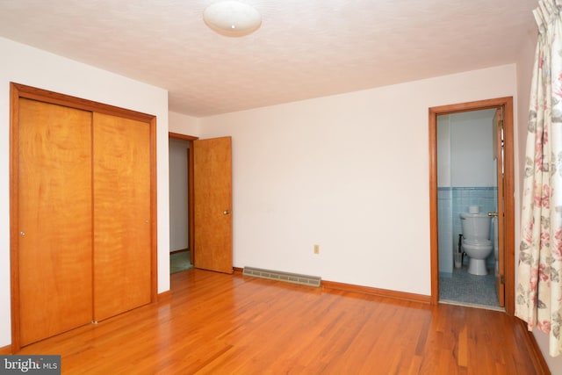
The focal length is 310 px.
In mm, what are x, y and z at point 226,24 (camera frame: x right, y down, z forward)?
(-340, -1029, 1936)

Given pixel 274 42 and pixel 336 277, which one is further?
pixel 336 277

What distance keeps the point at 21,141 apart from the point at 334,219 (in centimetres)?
317

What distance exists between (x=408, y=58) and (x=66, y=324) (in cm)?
387

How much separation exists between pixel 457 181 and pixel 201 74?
4.15 metres

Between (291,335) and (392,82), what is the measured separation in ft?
9.13

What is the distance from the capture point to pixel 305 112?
4051 mm

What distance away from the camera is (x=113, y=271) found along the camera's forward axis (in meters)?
3.10

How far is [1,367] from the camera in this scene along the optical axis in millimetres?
2131

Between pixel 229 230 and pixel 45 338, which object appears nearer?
pixel 45 338

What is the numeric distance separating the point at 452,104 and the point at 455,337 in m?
2.23

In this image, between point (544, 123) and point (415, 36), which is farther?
point (415, 36)

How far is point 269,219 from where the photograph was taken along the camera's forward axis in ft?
14.4

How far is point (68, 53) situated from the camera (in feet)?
8.57

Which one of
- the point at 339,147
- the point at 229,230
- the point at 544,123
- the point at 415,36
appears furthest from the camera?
the point at 229,230

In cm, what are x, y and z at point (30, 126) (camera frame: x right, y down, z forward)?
(-205, -50, 251)

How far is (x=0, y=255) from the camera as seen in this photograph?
2295 millimetres

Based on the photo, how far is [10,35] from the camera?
7.50 feet

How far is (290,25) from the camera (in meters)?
2.17

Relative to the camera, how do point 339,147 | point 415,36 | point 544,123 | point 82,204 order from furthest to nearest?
point 339,147, point 82,204, point 415,36, point 544,123

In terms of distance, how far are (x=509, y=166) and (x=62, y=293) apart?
4285 millimetres

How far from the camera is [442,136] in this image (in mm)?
4387

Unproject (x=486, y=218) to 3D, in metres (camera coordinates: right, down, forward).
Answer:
(2.92, 0.44, 4.36)
